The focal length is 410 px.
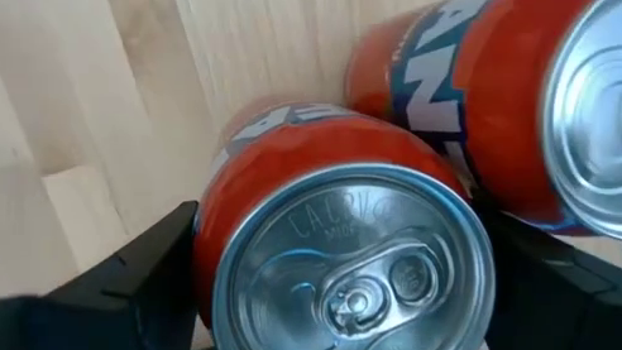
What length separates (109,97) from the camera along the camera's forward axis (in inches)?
12.03

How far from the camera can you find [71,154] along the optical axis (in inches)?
12.19

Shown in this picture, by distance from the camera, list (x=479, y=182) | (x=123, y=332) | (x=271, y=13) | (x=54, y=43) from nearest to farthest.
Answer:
(x=123, y=332) → (x=479, y=182) → (x=271, y=13) → (x=54, y=43)

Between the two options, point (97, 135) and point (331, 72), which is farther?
point (97, 135)

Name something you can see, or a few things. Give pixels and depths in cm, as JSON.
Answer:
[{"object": "orange can", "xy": [343, 253], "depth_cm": 7.8}]

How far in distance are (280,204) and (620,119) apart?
66 mm

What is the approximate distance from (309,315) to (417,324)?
0.022 metres

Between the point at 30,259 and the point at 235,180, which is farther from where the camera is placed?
the point at 30,259

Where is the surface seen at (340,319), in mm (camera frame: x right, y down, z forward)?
(6, 28, 80)

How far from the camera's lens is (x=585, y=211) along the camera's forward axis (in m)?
0.081

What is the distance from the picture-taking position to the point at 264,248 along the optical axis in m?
0.075

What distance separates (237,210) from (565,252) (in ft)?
0.197

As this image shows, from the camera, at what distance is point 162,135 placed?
31.9cm

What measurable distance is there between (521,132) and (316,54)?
0.398 feet

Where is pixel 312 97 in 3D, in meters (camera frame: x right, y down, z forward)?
(0.001, -0.036, 0.189)

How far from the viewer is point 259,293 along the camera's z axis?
77 mm

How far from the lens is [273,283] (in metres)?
0.077

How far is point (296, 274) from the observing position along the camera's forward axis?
77mm
